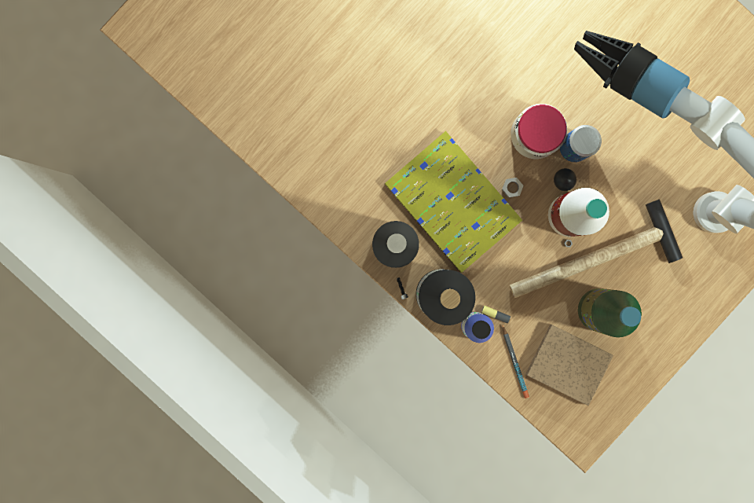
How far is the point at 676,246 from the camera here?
2.374m

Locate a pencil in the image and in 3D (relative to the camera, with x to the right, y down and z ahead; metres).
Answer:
(515, 364), at (0.242, 0.197, 2.388)

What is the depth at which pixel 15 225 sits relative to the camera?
2026 mm

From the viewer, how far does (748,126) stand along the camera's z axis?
240.0 cm

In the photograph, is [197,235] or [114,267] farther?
[197,235]

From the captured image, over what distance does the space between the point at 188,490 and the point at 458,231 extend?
3.583 feet

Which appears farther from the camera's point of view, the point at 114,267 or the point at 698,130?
the point at 114,267

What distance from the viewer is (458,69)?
2.401m

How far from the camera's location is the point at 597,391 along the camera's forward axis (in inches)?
94.35

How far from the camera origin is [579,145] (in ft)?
7.433

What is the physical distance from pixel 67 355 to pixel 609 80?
1.570 metres

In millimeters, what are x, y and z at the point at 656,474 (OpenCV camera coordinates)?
(636, 507, 3111)

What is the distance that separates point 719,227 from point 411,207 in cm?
53.5

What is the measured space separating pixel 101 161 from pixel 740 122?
5.241 feet

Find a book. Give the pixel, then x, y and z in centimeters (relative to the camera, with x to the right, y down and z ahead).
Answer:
(453, 202), at (13.3, -8.6, 238.1)

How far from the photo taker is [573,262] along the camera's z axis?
237.5 cm

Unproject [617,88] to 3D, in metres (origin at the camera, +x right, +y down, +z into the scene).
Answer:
(0.364, -0.246, 2.065)

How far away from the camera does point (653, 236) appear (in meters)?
2.373

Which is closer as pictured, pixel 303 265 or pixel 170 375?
pixel 170 375
